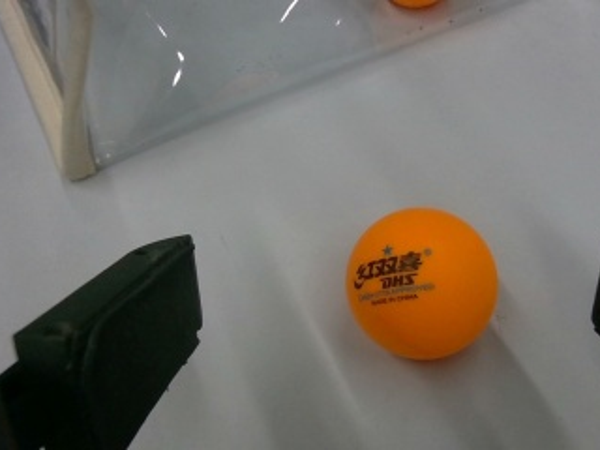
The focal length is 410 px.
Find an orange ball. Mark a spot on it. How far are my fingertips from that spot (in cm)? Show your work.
Where the fingertips would meet: pixel (393, 248), depth ≈ 11.2 cm
Orange ball: pixel (420, 276), depth ≈ 9.2 cm
Forward = object depth − fingertip depth = 9.2 − 11.2 = -2.0 cm
Right of the fingertips ≈ 0.5 cm
Down from the fingertips ≈ 0.5 cm
Distance = √(forward² + right² + down²) = √((-2.0)² + 0.5² + 0.5²) = 2.1 cm
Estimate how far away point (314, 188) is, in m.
0.147
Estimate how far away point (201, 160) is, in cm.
15.2
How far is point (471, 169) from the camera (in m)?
0.151
